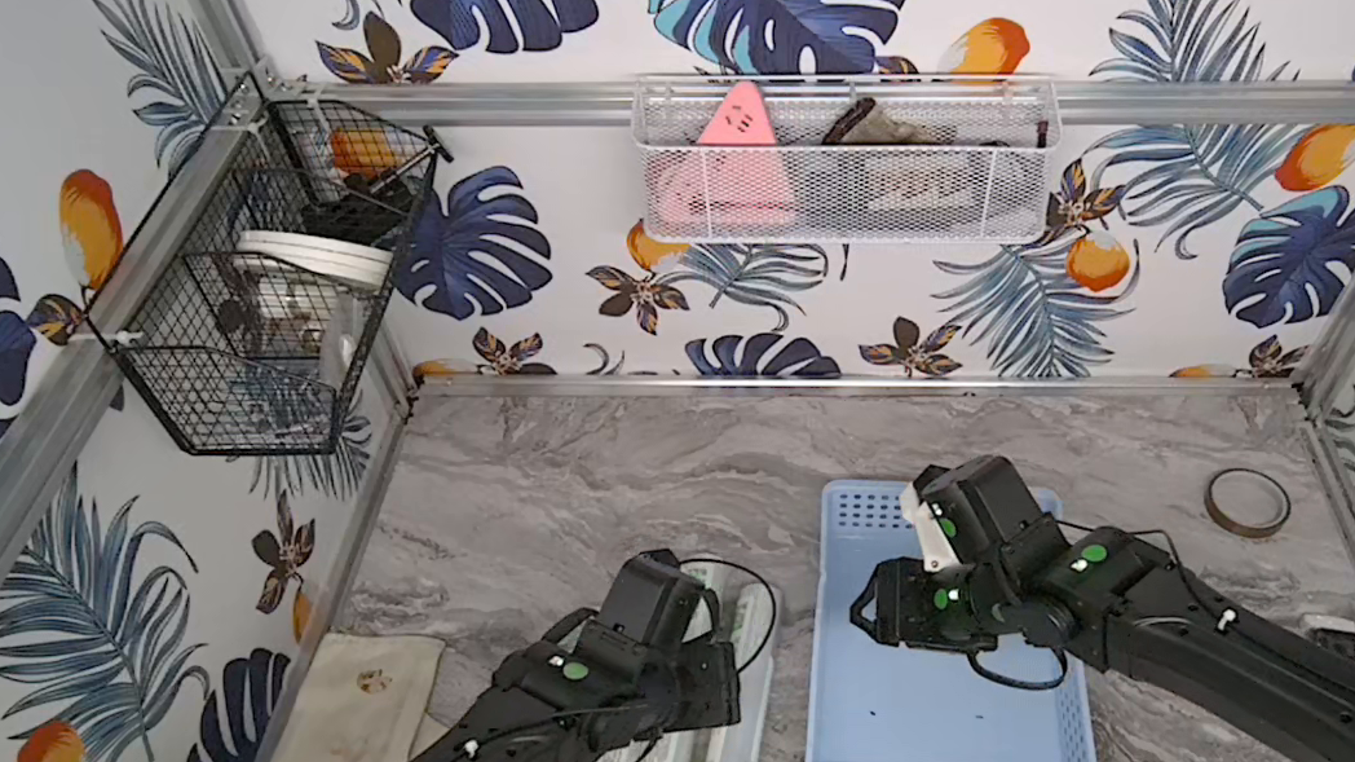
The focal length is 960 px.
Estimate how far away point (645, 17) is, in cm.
90.1
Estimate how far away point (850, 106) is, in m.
0.93
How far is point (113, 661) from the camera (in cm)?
76.5
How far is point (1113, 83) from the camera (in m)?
0.96
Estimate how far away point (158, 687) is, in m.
0.82
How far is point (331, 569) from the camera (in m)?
1.12
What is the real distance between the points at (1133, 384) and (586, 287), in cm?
71.7
